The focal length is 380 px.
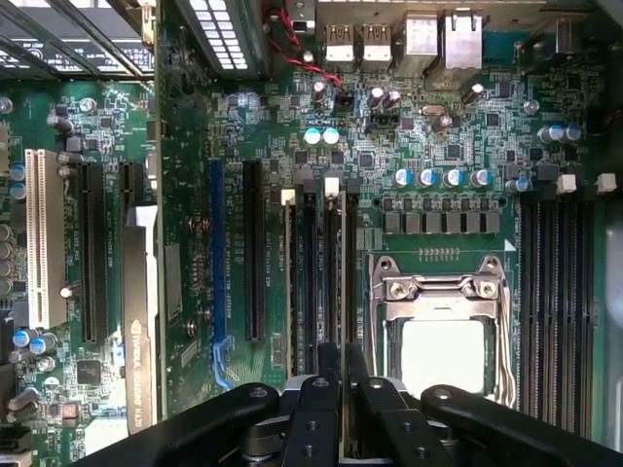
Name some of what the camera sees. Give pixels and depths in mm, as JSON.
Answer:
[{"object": "CPU socket", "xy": [444, 321], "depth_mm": 194}, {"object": "white latches", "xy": [331, 184], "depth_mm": 179}]

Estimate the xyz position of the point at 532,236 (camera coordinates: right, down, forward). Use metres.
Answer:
(0.116, -0.001, 0.198)

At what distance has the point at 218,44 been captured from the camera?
15.6 cm

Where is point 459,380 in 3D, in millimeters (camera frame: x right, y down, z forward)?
(77, 73, 195)

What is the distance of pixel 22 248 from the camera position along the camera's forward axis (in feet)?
0.634

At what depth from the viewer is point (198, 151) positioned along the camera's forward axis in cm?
16.4

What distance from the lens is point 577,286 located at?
0.202 meters

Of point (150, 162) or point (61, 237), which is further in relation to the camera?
point (61, 237)

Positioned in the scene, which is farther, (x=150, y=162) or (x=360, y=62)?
(x=360, y=62)

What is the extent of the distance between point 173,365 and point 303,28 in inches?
5.95

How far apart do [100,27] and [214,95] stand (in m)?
0.059

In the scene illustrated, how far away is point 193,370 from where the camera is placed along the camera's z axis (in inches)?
6.16

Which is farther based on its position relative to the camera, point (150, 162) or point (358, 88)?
point (358, 88)

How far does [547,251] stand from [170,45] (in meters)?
0.197

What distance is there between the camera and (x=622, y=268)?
0.198 metres

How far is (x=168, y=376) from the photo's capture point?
0.429 feet

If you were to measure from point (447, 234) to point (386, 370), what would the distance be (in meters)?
0.077

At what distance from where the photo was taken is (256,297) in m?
0.195
